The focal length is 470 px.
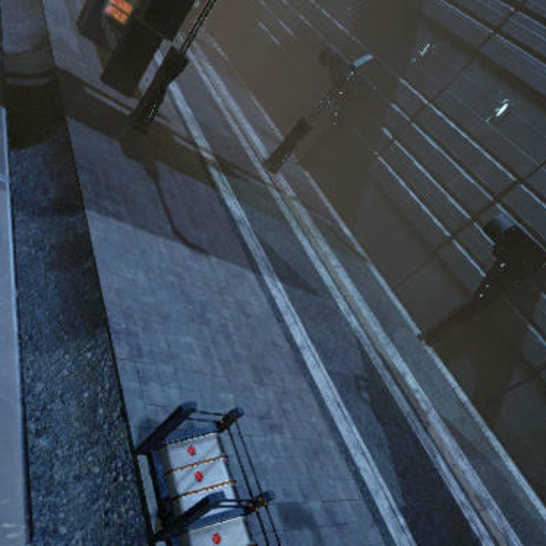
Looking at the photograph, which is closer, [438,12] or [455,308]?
[455,308]

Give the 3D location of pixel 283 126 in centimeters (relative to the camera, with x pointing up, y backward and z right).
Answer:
(848, -2977, 36)

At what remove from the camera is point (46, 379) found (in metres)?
6.94

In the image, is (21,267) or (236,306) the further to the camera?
(236,306)

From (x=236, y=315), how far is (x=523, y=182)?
13834 millimetres

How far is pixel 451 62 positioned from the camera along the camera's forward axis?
2299 cm

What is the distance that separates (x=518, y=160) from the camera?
19.6 m

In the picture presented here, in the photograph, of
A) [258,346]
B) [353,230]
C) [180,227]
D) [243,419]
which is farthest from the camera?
[353,230]

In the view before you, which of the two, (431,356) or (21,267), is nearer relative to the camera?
(21,267)

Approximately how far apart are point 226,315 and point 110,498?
520 cm

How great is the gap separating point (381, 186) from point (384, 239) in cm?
255

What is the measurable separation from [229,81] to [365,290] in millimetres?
18063

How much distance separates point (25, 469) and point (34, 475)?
755 mm

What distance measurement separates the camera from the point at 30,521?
4.79 m

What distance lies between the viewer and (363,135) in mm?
25020

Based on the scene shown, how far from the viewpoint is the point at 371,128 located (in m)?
24.7

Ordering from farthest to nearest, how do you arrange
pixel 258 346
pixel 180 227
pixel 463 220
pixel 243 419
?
pixel 463 220 > pixel 180 227 > pixel 258 346 > pixel 243 419

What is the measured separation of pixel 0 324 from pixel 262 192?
13394 millimetres

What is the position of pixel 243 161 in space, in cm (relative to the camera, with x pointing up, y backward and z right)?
(443, -2010, -135)

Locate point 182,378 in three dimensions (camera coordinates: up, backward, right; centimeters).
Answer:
(-187, -790, -160)

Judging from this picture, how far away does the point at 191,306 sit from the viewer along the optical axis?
31.9 ft

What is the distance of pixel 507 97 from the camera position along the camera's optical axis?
816 inches

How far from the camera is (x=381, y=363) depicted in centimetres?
1460
